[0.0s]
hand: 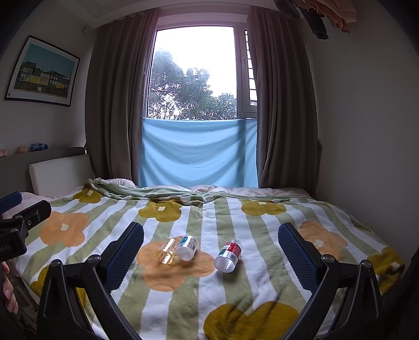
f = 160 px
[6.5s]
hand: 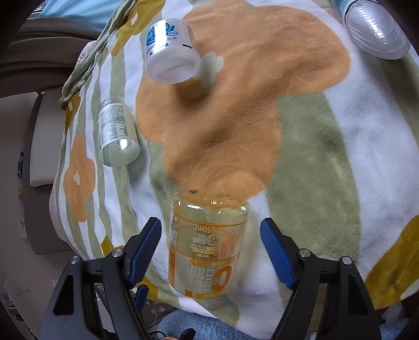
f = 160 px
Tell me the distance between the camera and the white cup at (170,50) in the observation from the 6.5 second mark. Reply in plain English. Relative to the camera, the white cup at (170,50) in the observation from the 6.5 second mark sits at a depth of 4.4 in.
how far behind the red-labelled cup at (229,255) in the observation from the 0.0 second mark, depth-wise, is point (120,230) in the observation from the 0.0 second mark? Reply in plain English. Measured from the camera, point (120,230) in the observation from the 0.0 second mark sits behind the red-labelled cup at (229,255) in the observation from the 0.0 second mark by 7.6 in.
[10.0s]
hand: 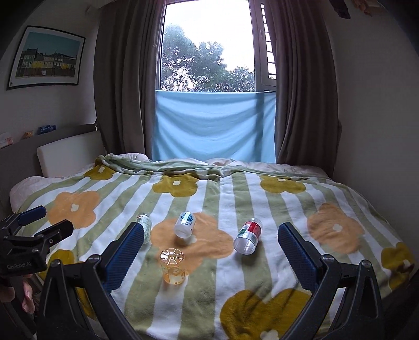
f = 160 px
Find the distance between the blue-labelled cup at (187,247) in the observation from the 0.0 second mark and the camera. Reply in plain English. Relative to the camera, the blue-labelled cup at (187,247) in the observation from the 0.0 second mark sits at a depth of 19.0 in.
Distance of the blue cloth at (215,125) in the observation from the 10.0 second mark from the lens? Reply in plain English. The z-distance from the camera to the blue cloth at (215,125) in the observation from the 10.0 second mark is 50.8 in.
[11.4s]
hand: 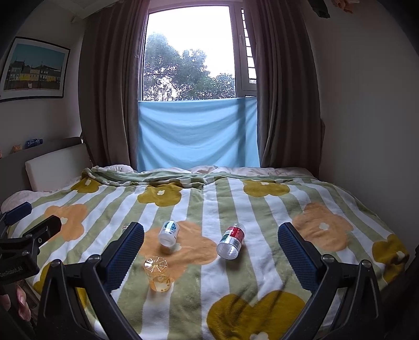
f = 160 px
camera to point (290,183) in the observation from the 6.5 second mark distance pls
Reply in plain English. The depth of point (290,183) in the observation from the 6.5 second mark is 4.1 in.
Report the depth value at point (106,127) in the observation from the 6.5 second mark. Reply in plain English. The distance from the camera to point (106,127) in the observation from the 6.5 second mark comes out to 7.1 in.
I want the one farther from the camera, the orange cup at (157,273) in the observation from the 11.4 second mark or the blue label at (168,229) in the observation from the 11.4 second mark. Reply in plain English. For the orange cup at (157,273) in the observation from the 11.4 second mark versus the blue label at (168,229) in the observation from the 11.4 second mark, the deeper object is the blue label.
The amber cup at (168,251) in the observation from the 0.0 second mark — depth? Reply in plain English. Looking through the camera, the amber cup at (168,251) in the observation from the 0.0 second mark is about 18.9 in away.
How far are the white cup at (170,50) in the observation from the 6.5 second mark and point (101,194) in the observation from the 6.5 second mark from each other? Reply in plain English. Going straight from the white cup at (170,50) in the observation from the 6.5 second mark to point (101,194) in the observation from the 6.5 second mark covers 13.9 in.
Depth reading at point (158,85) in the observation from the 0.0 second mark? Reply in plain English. Looking through the camera, point (158,85) in the observation from the 0.0 second mark is about 50.7 in away.
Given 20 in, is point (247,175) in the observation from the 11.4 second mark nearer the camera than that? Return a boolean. false
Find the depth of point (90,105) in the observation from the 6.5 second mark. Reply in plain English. The distance from the camera to point (90,105) in the observation from the 6.5 second mark is 14.8 in.
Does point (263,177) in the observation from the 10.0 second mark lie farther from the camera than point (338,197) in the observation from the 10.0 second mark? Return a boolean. true
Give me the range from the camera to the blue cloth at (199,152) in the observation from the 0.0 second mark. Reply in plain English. In camera coordinates, the blue cloth at (199,152) in the observation from the 0.0 second mark has a depth of 54.5 in.
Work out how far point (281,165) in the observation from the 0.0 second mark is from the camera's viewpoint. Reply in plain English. Relative to the camera, point (281,165) in the observation from the 0.0 second mark sits at a depth of 48.6 in.
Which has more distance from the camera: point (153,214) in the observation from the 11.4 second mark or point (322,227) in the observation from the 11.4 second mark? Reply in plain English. Looking at point (322,227) in the observation from the 11.4 second mark and point (153,214) in the observation from the 11.4 second mark, the one further back is point (153,214) in the observation from the 11.4 second mark.
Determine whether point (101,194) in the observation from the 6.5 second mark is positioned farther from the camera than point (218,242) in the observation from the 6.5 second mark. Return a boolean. true
